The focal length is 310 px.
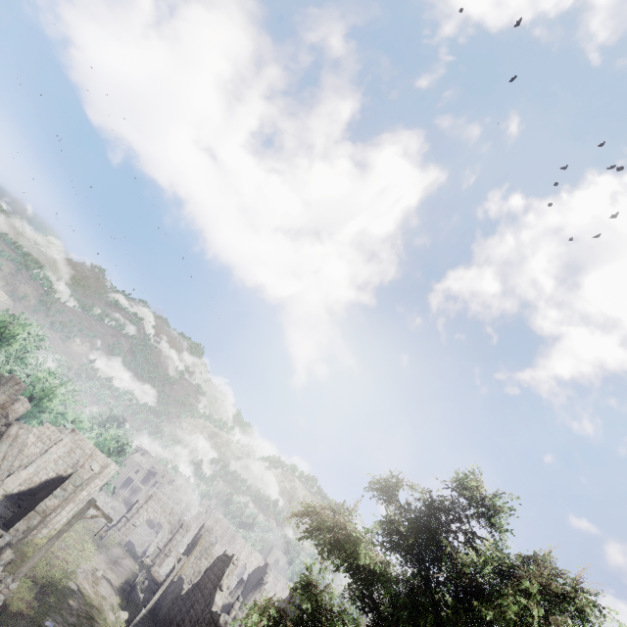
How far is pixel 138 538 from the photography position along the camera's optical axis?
1892 inches

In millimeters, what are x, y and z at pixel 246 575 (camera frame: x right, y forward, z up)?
(-14142, 66062, -55224)

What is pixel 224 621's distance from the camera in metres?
18.0

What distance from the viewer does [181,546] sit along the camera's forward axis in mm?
62938

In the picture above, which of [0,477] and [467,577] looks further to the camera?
[0,477]

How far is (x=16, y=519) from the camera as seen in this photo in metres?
20.4

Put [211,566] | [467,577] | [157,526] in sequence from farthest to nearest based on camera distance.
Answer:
[157,526] > [211,566] > [467,577]

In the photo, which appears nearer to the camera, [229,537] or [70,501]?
[70,501]

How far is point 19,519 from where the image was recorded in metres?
20.5

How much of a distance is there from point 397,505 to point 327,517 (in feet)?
14.2

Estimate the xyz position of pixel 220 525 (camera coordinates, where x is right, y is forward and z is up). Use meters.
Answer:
(-20.34, 68.88, -46.60)

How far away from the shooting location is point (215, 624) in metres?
17.9

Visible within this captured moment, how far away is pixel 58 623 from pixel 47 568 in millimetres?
4080

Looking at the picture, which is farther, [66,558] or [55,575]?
[66,558]

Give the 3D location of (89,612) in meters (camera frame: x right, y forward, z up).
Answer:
(-13.48, 18.88, -18.02)

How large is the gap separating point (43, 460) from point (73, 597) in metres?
13.7

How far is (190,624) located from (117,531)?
84.7 feet

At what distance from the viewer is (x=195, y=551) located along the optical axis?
32.9 m

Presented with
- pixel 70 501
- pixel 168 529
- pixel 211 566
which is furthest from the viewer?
pixel 168 529

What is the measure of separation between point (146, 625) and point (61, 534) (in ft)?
56.2

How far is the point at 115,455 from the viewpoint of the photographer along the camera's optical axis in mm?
35344

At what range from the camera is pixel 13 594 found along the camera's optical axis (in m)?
15.0

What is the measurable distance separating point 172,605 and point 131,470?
2294 inches
